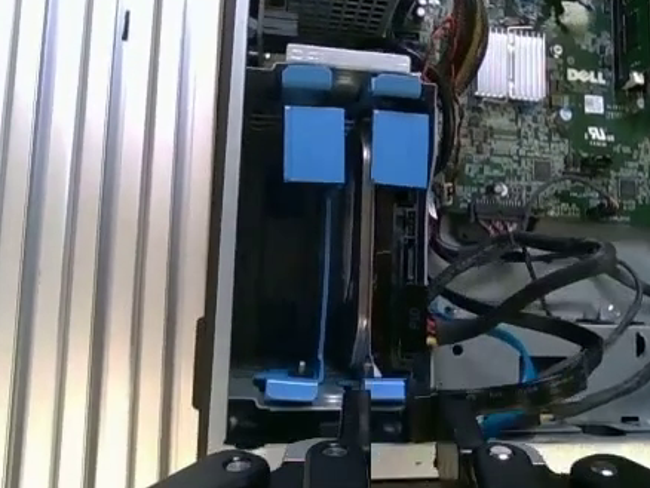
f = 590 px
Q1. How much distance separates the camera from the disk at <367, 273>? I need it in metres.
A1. ~0.205 m.

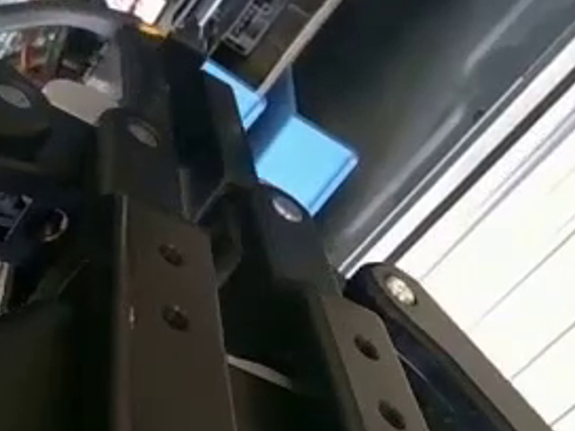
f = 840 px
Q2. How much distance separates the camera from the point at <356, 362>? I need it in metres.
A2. ~0.095 m.

